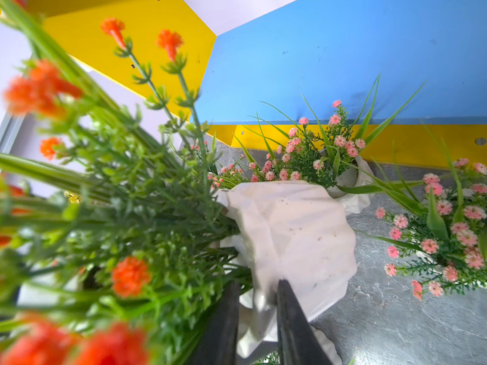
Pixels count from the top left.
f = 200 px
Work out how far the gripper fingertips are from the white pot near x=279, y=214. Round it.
0.04 metres
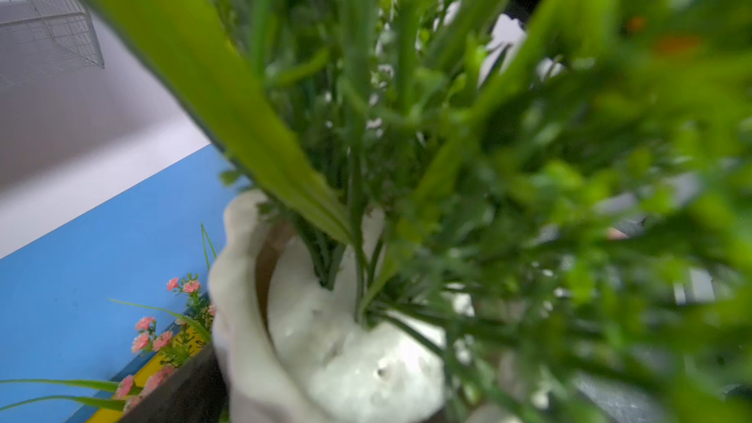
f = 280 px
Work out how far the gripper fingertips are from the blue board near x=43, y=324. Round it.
0.27 metres
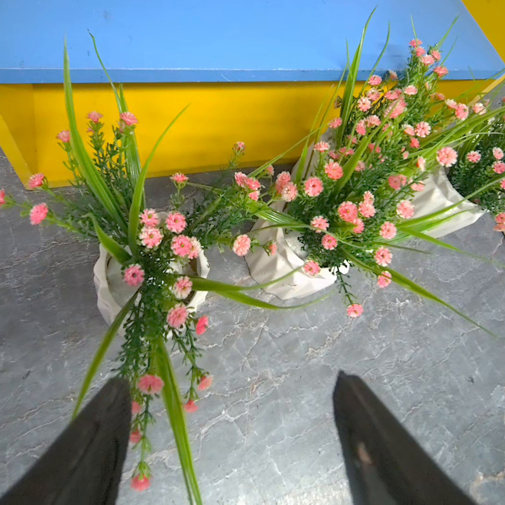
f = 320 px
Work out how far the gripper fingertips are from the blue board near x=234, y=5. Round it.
0.28 metres
